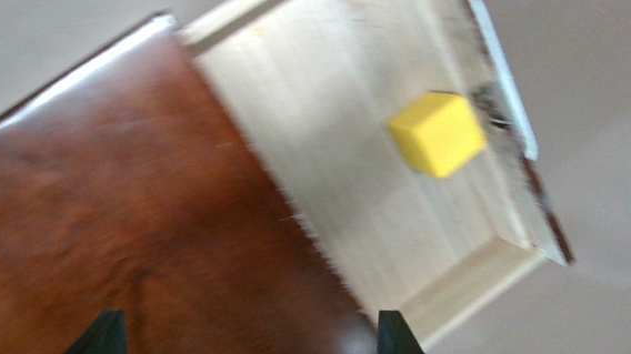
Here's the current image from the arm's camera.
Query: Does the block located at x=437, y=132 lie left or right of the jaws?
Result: right
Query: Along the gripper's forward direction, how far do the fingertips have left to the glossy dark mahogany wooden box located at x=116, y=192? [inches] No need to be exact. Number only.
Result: 3
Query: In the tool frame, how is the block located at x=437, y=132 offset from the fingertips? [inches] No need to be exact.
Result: right 5, up 3, forward 7
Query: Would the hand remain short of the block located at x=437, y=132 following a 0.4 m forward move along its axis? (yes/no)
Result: No
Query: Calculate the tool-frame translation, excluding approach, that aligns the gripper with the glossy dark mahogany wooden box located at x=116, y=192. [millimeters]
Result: left 82, up 39
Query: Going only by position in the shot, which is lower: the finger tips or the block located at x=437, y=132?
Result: The finger tips
